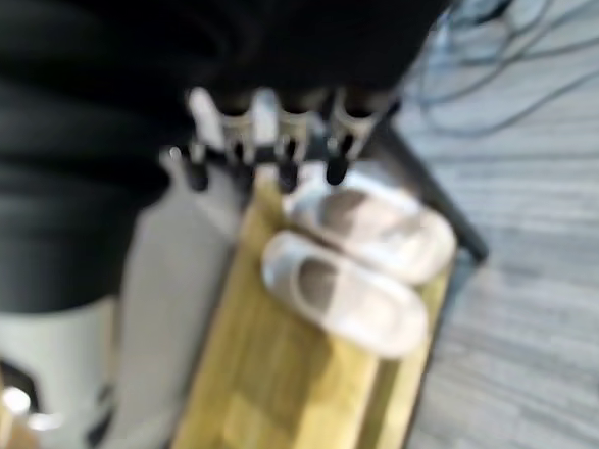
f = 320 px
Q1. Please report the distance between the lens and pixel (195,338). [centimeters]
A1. 52.3

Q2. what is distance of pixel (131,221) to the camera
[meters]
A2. 0.088

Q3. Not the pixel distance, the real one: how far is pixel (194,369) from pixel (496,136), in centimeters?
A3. 71.9

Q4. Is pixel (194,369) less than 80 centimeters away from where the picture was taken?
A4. Yes

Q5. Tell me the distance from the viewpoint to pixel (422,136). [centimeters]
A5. 78.8

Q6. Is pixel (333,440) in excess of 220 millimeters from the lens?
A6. Yes

